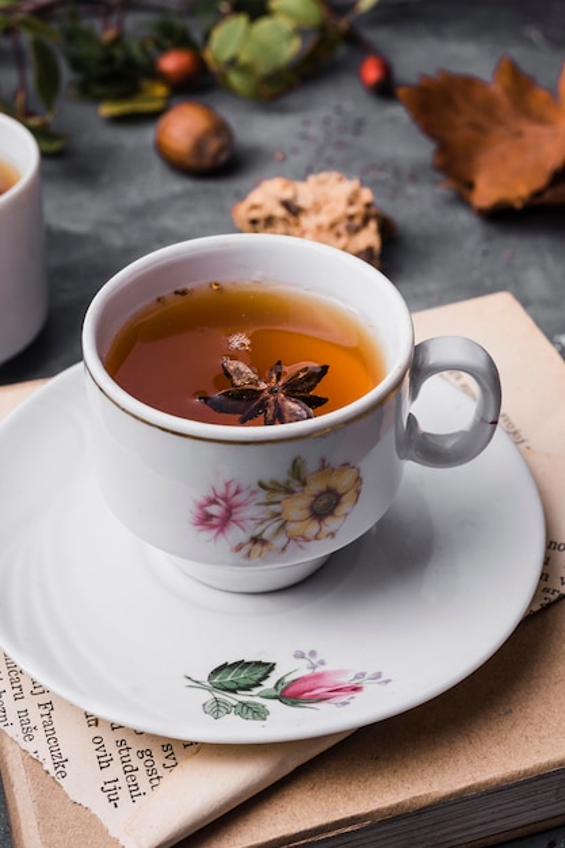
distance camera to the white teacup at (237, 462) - 36.9 centimetres
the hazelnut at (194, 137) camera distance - 66.5 centimetres
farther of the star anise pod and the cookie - The cookie
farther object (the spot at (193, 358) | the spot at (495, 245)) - The spot at (495, 245)
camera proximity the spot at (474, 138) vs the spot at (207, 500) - The spot at (207, 500)
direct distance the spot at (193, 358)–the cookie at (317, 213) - 20.6 centimetres
